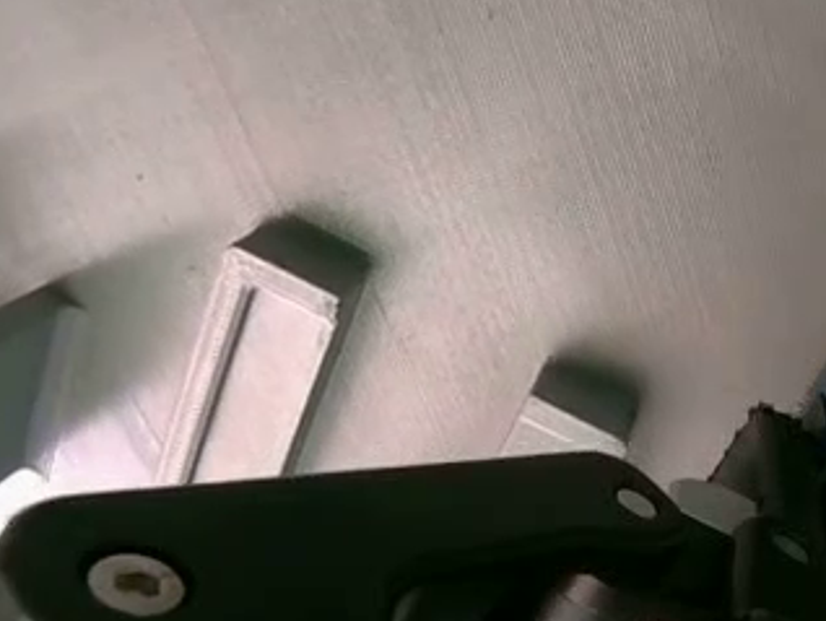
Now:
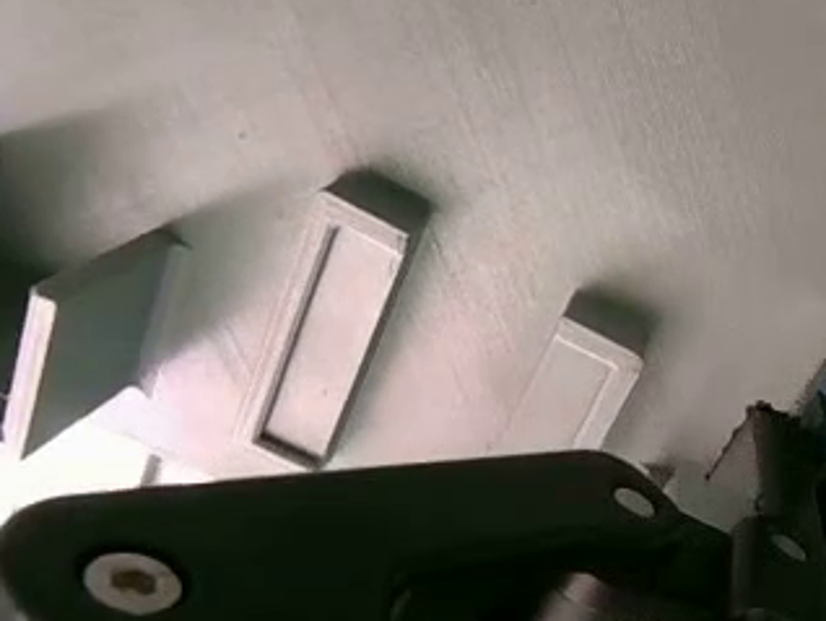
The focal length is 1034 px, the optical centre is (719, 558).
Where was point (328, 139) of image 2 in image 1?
[244, 181]
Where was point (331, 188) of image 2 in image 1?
[245, 242]
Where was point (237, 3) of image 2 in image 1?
[126, 16]
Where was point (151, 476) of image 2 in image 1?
hidden
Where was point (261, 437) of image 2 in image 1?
hidden
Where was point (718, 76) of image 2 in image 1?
[716, 104]
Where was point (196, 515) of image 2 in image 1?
on the gripper
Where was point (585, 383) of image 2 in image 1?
hidden
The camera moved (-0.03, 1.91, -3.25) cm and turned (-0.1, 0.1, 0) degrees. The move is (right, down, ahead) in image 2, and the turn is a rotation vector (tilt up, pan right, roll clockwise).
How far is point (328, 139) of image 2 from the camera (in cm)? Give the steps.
In image 1: (244, 181)
Lens distortion: small
Without the rotation = (244, 181) rotated by (0.1, -0.1, 0) degrees = (242, 179)
Parallax in x = 242 - 328 = -86 px
Pixels from centre = 242 - 719 = -477 px
Depth = (focal length * move right - pixels from centre * move ahead) / parallax = (1034 * (-0.03) - (-477) * (-3.25)) / (-86) = (-31.02 - 1550.25) / (-86) = -1581.27 / (-86) = 18.4 cm
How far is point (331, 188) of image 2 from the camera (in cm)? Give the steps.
In image 1: (245, 242)
Lens distortion: small
Without the rotation = (245, 242) rotated by (0.1, -0.1, 0) degrees = (243, 240)
Parallax in x = 243 - 331 = -88 px
Pixels from centre = 243 - 719 = -476 px
Depth = (focal length * move right - pixels from centre * move ahead) / parallax = (1034 * (-0.03) - (-476) * (-3.25)) / (-88) = (-31.02 - 1547) / (-88) = -1578.02 / (-88) = 17.9 cm
